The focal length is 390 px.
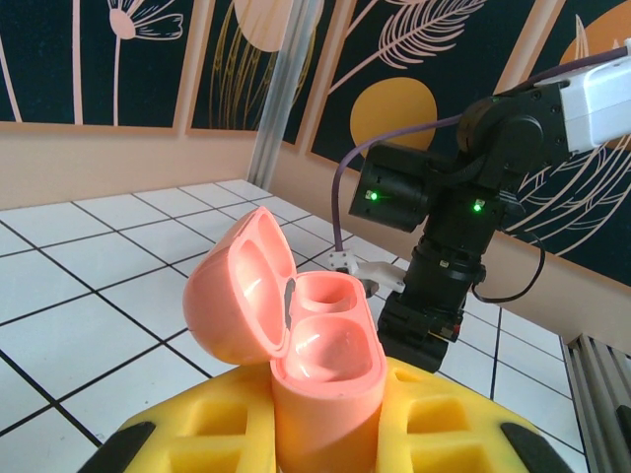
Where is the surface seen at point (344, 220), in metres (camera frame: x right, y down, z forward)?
(0.068, -0.040, 0.858)

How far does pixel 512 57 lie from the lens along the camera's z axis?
66.5cm

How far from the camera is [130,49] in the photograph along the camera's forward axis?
0.53 meters

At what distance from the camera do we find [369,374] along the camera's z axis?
7.0 centimetres

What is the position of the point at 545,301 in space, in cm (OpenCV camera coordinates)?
(42.8, 11.5, 71.3)

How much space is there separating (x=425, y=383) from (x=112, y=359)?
0.33 metres

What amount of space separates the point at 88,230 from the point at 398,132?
40.3cm

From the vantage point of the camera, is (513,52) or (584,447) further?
(513,52)

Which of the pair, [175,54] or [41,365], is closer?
[41,365]

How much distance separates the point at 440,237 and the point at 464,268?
0.109 ft

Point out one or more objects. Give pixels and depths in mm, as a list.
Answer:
- salmon-pink rounded charging case (320, 345): 81 mm

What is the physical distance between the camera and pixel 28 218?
0.48 meters

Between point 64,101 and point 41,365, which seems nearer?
point 41,365

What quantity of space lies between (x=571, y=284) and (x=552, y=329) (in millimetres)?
94

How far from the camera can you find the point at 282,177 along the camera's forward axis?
91.6 centimetres

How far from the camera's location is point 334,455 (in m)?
0.07

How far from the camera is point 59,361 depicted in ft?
1.02

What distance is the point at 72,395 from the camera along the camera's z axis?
28.9cm
